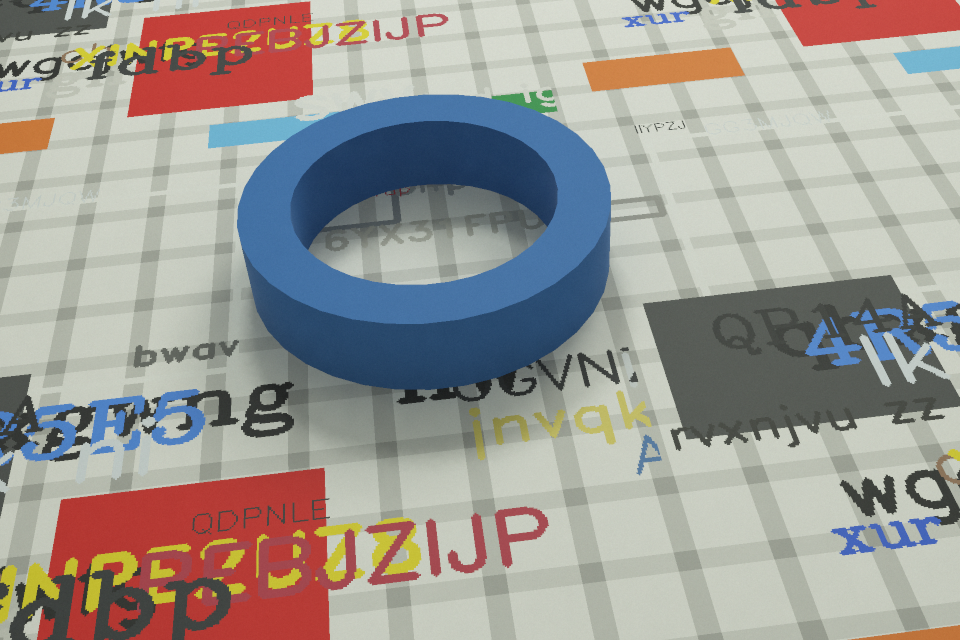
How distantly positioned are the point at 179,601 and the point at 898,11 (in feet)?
1.107

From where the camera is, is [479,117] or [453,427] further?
[479,117]

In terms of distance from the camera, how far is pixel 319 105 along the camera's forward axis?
42.6 centimetres

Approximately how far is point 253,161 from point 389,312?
4.65 inches

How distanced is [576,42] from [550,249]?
0.150m

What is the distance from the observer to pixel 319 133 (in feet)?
1.215

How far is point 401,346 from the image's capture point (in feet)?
1.023

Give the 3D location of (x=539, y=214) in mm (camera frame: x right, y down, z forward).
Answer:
(18, -32, 372)

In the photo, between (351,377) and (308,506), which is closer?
(308,506)

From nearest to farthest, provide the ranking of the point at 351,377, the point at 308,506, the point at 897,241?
1. the point at 308,506
2. the point at 351,377
3. the point at 897,241

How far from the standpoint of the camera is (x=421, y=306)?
31.1cm

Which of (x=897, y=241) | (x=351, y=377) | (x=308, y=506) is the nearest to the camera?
(x=308, y=506)

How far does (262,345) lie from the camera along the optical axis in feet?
1.108

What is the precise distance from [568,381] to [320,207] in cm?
10.0

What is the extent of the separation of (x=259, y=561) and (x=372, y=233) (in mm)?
122

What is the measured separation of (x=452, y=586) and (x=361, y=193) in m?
0.149

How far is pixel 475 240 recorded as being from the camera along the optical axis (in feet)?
1.204

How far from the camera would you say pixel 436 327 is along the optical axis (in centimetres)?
30.7

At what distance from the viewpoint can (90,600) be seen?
278mm

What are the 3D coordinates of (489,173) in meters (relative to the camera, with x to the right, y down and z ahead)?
(0.003, -0.046, 0.380)

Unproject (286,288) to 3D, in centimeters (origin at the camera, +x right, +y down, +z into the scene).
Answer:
(-5.1, -0.8, 31.8)

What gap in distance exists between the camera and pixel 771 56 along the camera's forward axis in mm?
435
